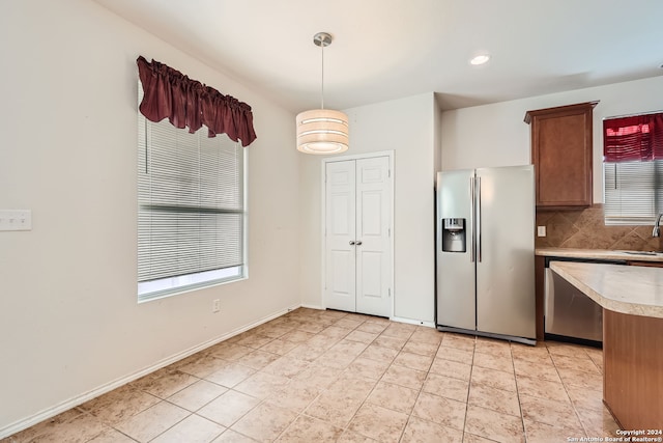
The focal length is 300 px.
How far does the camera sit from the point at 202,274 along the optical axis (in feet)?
9.64

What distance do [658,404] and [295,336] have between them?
263 centimetres

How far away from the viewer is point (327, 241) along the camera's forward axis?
416 centimetres

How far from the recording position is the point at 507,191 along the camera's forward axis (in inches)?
119

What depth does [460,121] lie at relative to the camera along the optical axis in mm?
3994

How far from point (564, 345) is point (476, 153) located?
93.0 inches

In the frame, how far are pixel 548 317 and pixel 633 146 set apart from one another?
2109 mm

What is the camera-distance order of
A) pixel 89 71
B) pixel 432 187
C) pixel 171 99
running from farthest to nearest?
pixel 432 187, pixel 171 99, pixel 89 71

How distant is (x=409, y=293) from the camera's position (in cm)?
362

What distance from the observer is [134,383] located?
87.2 inches

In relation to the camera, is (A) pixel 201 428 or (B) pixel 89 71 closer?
(A) pixel 201 428

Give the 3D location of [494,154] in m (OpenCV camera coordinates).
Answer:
(2.09, -0.86, 3.81)

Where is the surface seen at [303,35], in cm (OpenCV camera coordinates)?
(-23, -151, 243)

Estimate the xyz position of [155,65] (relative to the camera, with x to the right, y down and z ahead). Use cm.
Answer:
(-138, -122, 234)

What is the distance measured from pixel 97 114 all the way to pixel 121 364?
1.81 metres

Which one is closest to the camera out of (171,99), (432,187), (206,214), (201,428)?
(201,428)

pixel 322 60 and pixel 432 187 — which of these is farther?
pixel 432 187

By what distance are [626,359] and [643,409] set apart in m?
0.25

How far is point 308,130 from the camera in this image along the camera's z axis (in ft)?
7.17

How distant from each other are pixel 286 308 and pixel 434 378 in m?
2.22

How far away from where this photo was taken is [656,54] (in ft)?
8.79

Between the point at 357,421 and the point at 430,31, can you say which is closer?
the point at 357,421

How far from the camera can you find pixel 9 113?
5.62 ft
